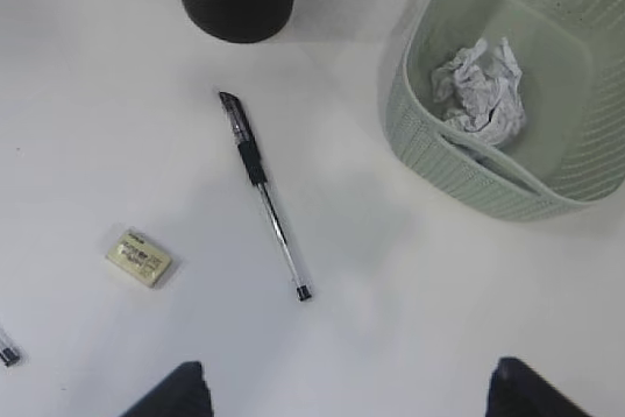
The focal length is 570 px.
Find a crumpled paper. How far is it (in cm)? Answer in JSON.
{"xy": [480, 86], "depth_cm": 38.5}
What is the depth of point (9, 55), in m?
0.372
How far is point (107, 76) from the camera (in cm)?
38.0
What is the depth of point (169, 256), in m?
0.349
